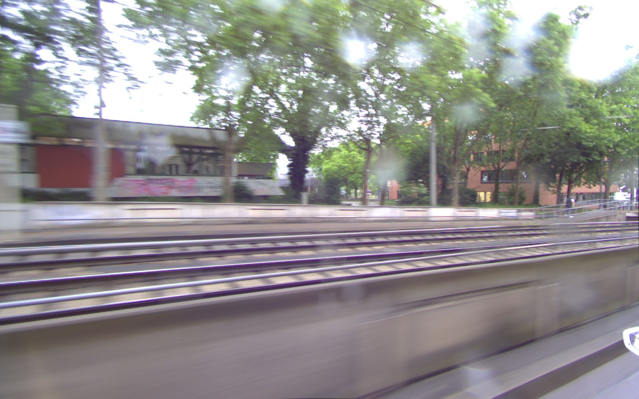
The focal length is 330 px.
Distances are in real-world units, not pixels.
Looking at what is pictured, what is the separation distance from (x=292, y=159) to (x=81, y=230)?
22775 millimetres

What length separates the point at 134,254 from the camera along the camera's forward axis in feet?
27.4

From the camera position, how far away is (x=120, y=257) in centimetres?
819

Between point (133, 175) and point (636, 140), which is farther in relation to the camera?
point (636, 140)

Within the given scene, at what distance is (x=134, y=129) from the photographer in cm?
2219

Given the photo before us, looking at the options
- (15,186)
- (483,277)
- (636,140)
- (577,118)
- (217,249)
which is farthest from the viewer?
(636,140)

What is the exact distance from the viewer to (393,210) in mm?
17108

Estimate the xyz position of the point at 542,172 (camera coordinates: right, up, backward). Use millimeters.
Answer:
(24141, 3092, -35868)

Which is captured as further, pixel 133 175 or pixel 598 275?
pixel 133 175

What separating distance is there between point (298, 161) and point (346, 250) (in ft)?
77.1

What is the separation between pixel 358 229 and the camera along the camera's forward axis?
42.4ft

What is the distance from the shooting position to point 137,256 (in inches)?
325

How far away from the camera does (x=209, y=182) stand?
2365 centimetres

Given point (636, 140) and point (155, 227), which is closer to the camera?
point (155, 227)

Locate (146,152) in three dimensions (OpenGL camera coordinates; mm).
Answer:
(-12322, 3360, -23065)

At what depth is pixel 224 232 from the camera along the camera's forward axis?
1100cm

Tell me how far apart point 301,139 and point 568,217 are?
22.8 metres

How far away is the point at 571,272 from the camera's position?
11.7 ft

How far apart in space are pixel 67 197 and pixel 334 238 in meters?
17.1

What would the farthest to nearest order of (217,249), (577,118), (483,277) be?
1. (577,118)
2. (217,249)
3. (483,277)

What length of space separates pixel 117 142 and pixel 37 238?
16.4 metres

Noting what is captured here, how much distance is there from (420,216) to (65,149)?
2210cm

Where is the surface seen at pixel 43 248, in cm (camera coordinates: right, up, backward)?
(-677, -108, -797)
